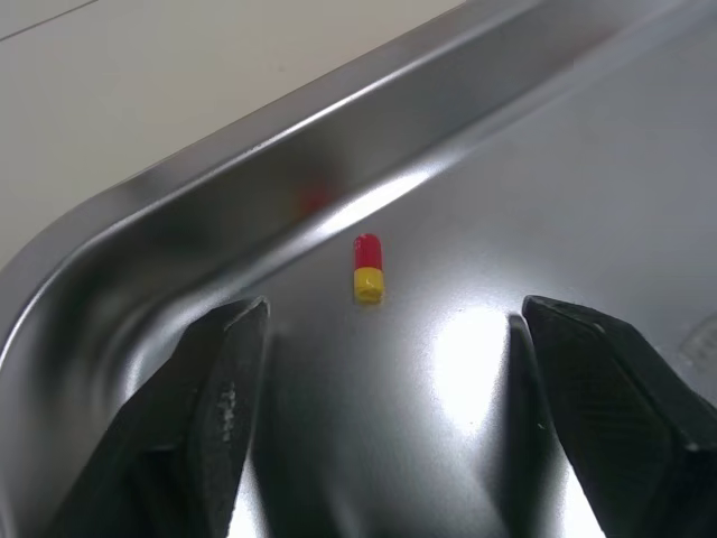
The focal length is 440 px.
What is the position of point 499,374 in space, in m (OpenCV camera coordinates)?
(0.033, 0.025, 0.104)

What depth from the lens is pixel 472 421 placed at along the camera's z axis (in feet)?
0.327

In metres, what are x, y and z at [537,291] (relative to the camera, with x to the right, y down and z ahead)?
(0.045, 0.006, 0.113)

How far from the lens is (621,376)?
0.067m

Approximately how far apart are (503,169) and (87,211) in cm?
10.7

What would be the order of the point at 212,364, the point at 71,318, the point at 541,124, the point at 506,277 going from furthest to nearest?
1. the point at 541,124
2. the point at 506,277
3. the point at 71,318
4. the point at 212,364

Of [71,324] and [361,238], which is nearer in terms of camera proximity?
[71,324]

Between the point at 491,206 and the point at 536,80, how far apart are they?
48 mm

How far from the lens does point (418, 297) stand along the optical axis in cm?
11.3

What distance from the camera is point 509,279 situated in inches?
4.50

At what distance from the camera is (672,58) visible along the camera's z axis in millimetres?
143

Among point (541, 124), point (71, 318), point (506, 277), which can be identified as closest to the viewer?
point (71, 318)

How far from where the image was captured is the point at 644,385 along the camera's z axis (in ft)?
0.207

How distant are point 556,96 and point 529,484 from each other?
4.47 inches

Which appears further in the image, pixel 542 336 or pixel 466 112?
pixel 466 112

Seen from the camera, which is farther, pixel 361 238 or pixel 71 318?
pixel 361 238

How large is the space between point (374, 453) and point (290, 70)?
129 mm

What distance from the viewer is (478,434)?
0.098m

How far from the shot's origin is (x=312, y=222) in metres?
0.119

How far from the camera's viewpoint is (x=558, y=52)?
0.137 meters

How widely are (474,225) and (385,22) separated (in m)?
0.092

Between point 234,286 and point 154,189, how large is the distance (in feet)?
0.098

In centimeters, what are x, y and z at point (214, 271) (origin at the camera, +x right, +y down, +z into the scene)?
(-3.7, 0.1, 11.0)
